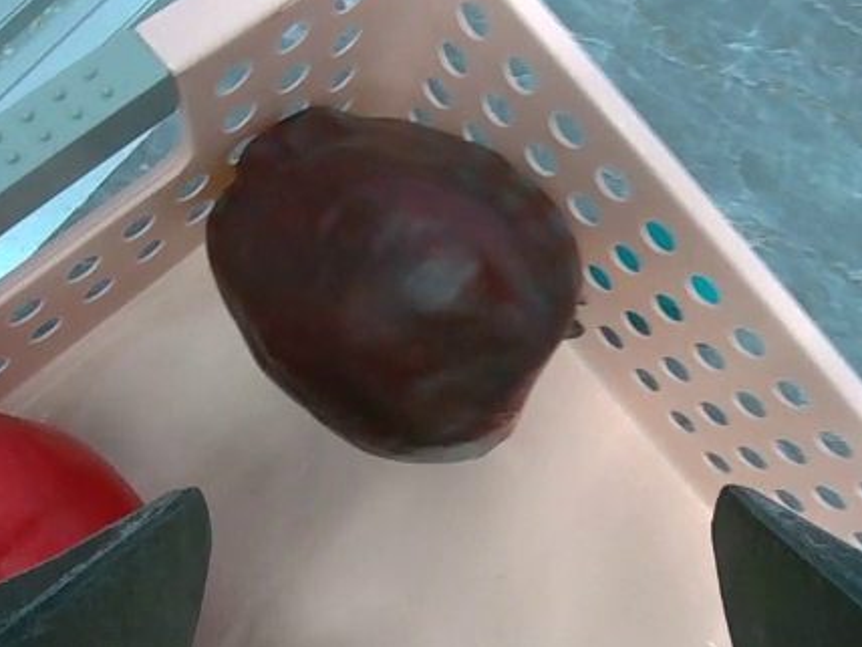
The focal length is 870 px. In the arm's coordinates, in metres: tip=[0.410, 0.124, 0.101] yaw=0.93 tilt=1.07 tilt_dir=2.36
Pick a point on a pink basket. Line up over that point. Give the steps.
Pink basket: pixel (462, 611)
Going straight down, the gripper lands at: (388, 526)
Error right in the picture ≈ 0.020 m
Error up in the picture ≈ -0.021 m
Picture right, in the arm's axes = (cos(yaw), sin(yaw)) = (cos(0.93), sin(0.93)) = (0.598, 0.802)
Picture up, in the arm's axes = (-sin(yaw), cos(yaw)) = (-0.802, 0.598)
Move = error right × picture right + error up × picture up = 0.020 × (0.598, 0.802) + (-0.021) × (-0.802, 0.598) = (0.029, 0.003) m
Target = tip + move = (0.410, 0.124) + (0.029, 0.003) = (0.439, 0.127) m
Length of the move = √(0.029² + 0.003²) = 0.029 m
Lined up already (within 0.02 m)? 0.029 ≥ 0.02, so no
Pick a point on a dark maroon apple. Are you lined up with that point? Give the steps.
Dark maroon apple: pixel (391, 240)
Going straight down, the gripper lands at: (388, 526)
Error right in the picture ≈ -0.010 m
Error up in the picture ≈ 0.052 m
Picture right, in the arm's axes = (cos(yaw), sin(yaw)) = (cos(0.93), sin(0.93)) = (0.598, 0.802)
Picture up, in the arm's axes = (-sin(yaw), cos(yaw)) = (-0.802, 0.598)
Move = error right × picture right + error up × picture up = -0.010 × (0.598, 0.802) + 0.052 × (-0.802, 0.598) = (-0.048, 0.023) m
Target = tip + move = (0.410, 0.124) + (-0.048, 0.023) = (0.362, 0.147) m
Length of the move = √((-0.048)² + 0.023²) = 0.053 m
Lined up (within 0.02 m)? 0.053 ≥ 0.02, so no
